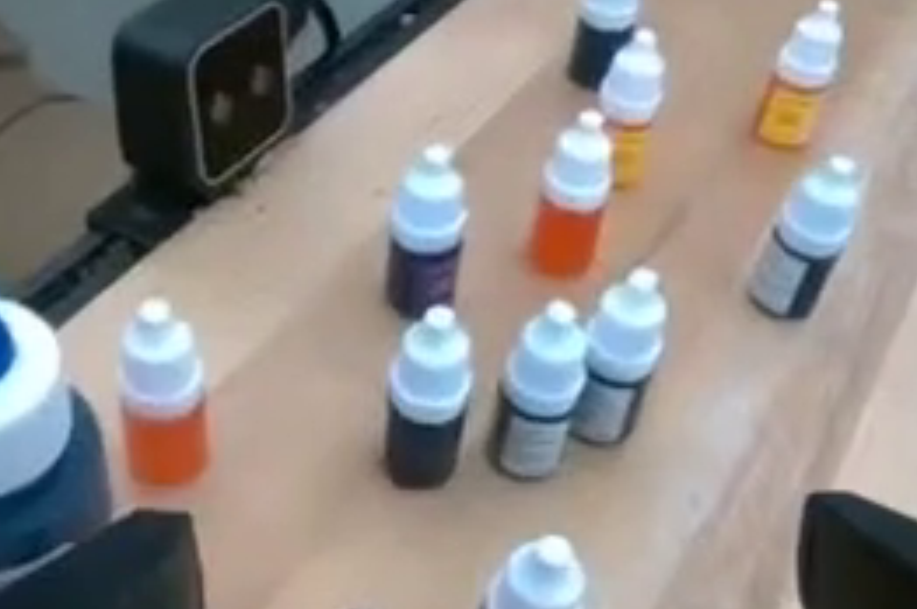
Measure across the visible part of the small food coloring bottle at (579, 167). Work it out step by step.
Actual span ≈ 4.8 cm
Edges: (558, 274), (591, 109)
Span in pixels = √((591 − 558)² + (274 − 109)²) = 168 px
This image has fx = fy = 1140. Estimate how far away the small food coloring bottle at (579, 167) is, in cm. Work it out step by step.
Distance = focal length × actual span / span in pixels = 1140 × 4.8 / 168 = 32.6 cm
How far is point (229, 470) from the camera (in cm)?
26.6
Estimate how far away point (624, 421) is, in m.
0.276
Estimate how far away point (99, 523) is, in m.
0.177
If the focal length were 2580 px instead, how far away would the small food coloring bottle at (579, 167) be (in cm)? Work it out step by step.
Distance = focal length × actual span / span in pixels = 2580 × 4.8 / 168 = 73.7 cm
